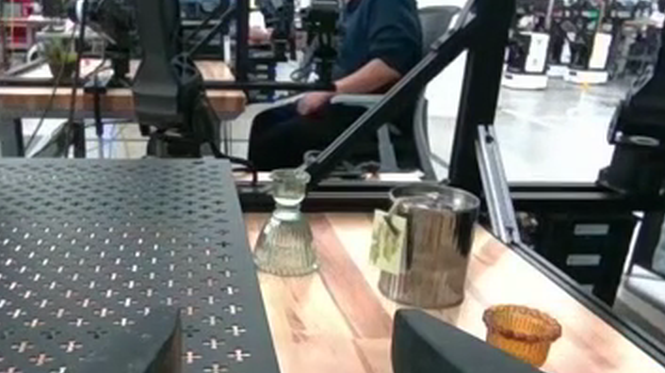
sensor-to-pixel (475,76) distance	76 cm
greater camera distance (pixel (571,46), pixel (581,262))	pixel (571,46)
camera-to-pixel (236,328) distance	20 cm
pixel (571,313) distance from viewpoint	56 cm
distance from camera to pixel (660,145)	82 cm
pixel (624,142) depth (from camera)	85 cm
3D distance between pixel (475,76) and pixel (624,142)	23 cm
